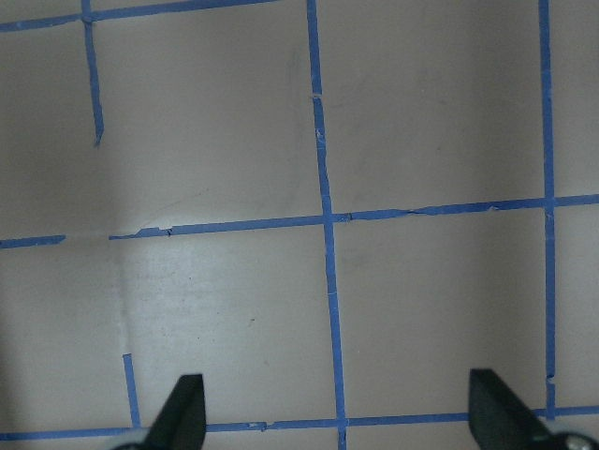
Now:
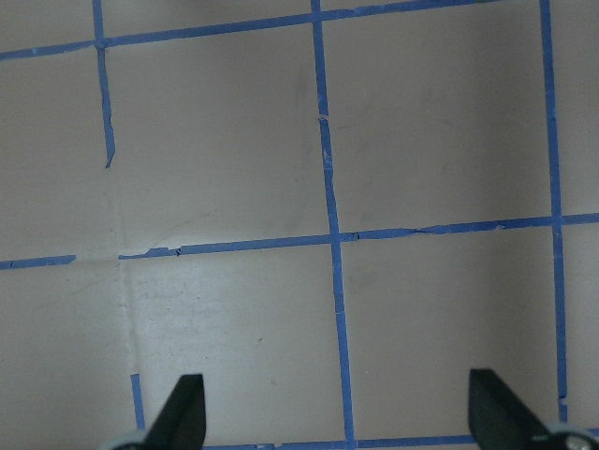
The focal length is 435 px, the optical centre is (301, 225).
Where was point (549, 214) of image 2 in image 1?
[542, 195]
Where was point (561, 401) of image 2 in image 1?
[549, 380]
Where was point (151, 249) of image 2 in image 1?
[142, 229]
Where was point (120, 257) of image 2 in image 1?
[110, 237]
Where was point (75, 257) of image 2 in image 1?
[64, 237]
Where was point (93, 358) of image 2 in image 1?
[84, 338]
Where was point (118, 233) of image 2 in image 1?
[108, 213]
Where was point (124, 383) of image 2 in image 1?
[117, 363]
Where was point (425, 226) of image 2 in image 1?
[418, 207]
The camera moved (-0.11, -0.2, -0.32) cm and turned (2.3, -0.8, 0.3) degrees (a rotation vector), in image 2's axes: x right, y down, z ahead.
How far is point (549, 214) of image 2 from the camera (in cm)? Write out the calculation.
Match in image 1: (542, 195)
Lens distortion: small
With the camera's turn undone = (542, 195) rotated by (-2.3, 0.8, -0.3) degrees = (549, 211)
Disparity in y = 211 - 214 = -3 px, too small to triangulate
Estimated depth ≈ 46.5 cm
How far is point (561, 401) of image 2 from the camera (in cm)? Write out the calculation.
Match in image 1: (549, 380)
Lens distortion: small
With the camera's turn undone = (549, 380) rotated by (-2.3, 0.8, -0.3) degrees = (562, 400)
Disparity in x = 562 - 561 = 1 px, too small to triangulate
Estimated depth ≈ 48.0 cm
